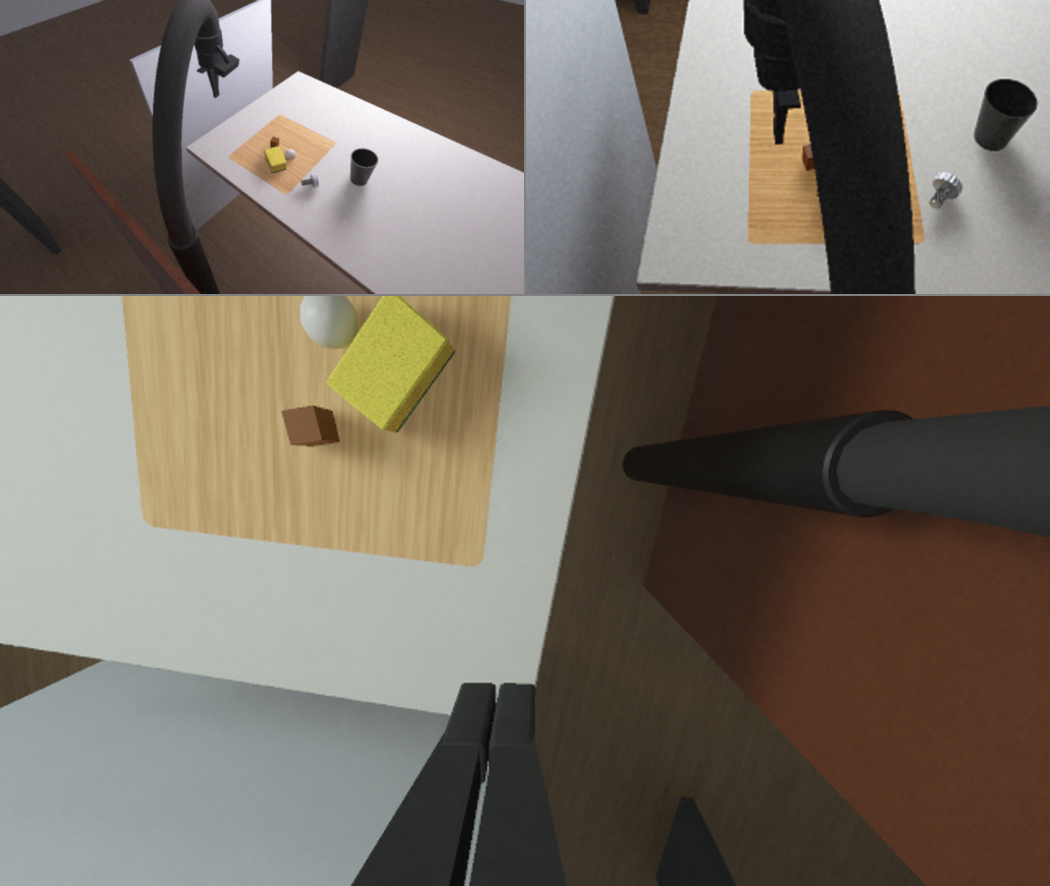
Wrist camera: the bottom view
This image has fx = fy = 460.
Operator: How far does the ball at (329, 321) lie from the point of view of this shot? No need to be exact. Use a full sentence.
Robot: The ball at (329, 321) appears at a camera distance of 35 centimeters.
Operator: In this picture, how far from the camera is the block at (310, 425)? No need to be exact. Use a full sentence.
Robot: In this image, the depth of the block at (310, 425) is roughly 37 centimeters.
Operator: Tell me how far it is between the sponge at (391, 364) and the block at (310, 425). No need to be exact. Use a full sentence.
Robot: The vector from the sponge at (391, 364) to the block at (310, 425) has a length of 8 centimeters.
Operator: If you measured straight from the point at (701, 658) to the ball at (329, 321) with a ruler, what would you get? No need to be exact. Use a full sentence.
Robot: From the point at (701, 658) to the ball at (329, 321) it is 131 centimeters.
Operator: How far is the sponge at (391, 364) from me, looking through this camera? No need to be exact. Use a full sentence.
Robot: The photo places the sponge at (391, 364) at a depth of 36 centimeters.
